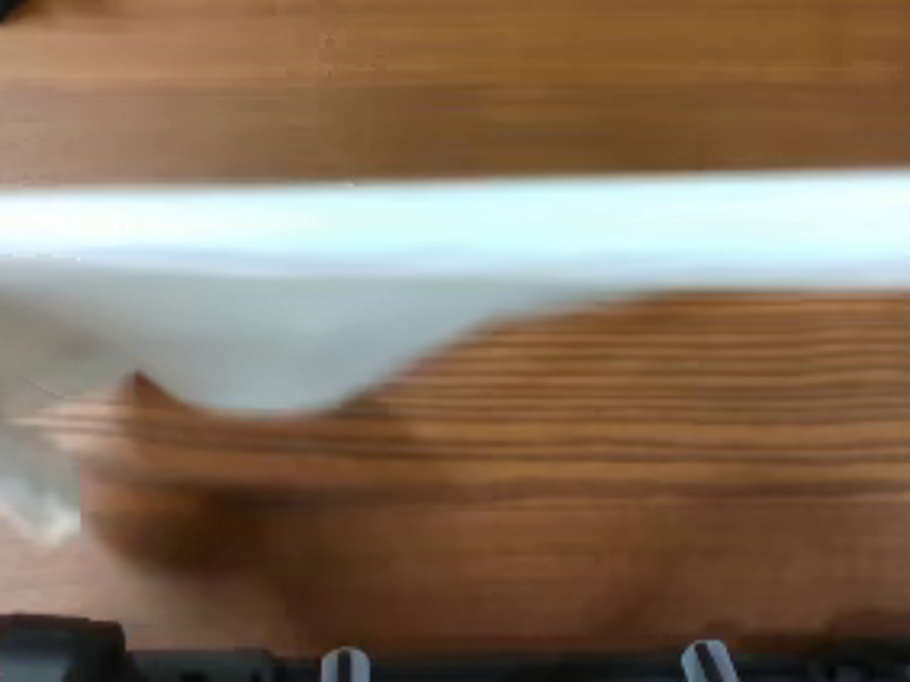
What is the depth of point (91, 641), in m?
0.697
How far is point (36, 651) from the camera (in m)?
0.689
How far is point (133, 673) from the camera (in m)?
0.717
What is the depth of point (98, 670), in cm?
68.4
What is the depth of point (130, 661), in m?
0.713
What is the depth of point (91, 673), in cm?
67.6
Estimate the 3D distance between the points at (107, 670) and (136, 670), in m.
0.025
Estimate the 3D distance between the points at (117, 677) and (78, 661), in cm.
2.4
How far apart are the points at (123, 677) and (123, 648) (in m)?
0.029
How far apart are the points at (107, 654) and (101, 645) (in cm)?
0.7
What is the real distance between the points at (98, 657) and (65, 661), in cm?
1.4
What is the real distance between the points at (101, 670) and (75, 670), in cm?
1.5
